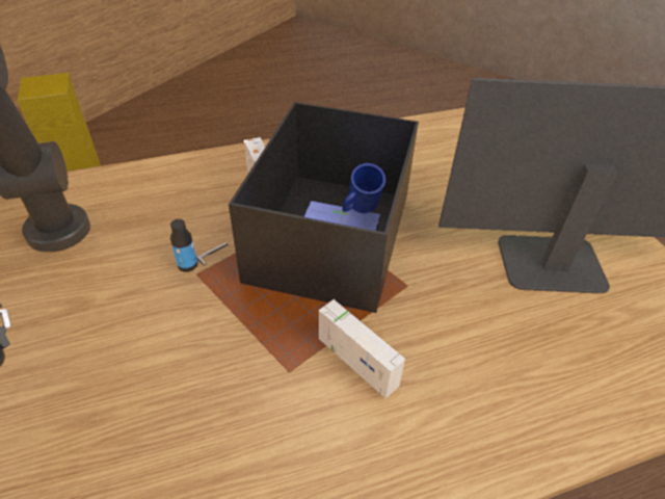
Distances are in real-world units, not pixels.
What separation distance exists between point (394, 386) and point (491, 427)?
180mm

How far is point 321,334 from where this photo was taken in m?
0.997

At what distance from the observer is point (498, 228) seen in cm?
110.8

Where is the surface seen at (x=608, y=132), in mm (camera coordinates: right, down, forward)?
(499, -211, 937)

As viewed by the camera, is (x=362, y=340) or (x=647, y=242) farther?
(x=647, y=242)

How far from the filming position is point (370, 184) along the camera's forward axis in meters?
1.143

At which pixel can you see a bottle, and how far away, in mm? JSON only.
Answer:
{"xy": [183, 246], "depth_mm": 1085}

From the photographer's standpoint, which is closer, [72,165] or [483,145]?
[483,145]

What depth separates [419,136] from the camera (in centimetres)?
155.3

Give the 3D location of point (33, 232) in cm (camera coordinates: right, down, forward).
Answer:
(-67.2, -3.9, 116.5)

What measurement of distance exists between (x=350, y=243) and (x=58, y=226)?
2.239ft

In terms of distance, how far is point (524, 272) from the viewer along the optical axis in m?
1.148

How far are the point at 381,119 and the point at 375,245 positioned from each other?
15.76 inches

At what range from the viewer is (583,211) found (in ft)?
3.389

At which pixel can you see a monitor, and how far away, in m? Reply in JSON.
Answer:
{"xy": [558, 174], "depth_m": 1.004}

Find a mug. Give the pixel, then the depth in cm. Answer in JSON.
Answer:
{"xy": [368, 183], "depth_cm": 114.2}

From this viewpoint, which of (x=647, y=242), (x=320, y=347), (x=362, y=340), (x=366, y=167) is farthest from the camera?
(x=647, y=242)

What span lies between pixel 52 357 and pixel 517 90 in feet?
3.191

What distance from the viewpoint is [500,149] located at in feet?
3.184

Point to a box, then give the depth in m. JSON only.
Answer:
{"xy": [361, 348], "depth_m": 0.905}

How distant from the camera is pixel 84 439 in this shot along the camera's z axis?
86.4cm
